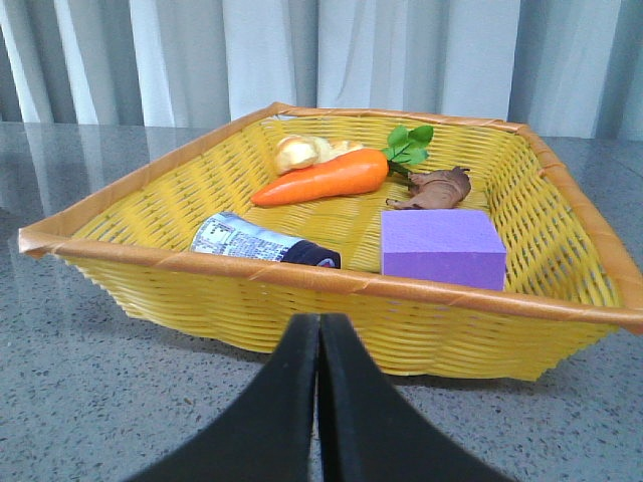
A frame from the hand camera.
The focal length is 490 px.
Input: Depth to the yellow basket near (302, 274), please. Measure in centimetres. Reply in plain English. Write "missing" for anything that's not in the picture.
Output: Around 21.0 centimeters.
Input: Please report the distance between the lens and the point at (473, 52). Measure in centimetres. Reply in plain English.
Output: Maybe 68.0 centimeters.
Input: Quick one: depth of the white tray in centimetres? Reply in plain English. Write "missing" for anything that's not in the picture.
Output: missing
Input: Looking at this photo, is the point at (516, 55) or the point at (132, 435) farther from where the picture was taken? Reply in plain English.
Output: the point at (516, 55)
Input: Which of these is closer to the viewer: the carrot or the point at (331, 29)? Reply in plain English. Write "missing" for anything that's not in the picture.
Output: Going with the carrot.
